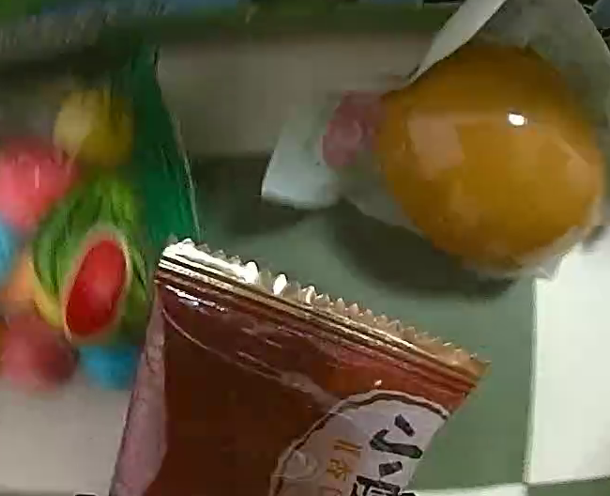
How far back from the lens is the spot at pixel x=135, y=190?
about 4.3 inches
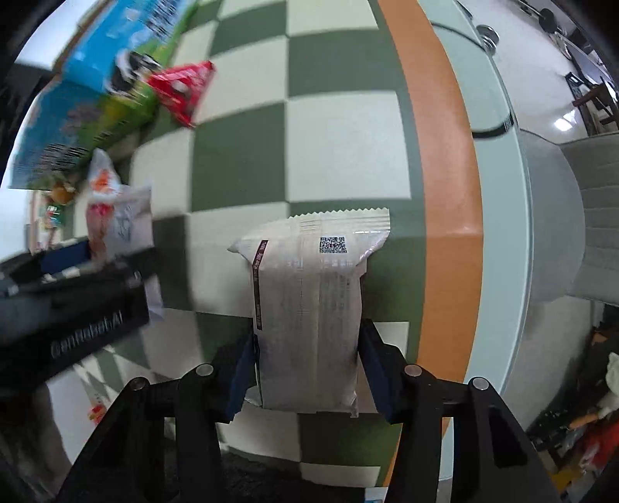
How far back from the lens is the spot at pixel x=513, y=218?
about 4.5 inches
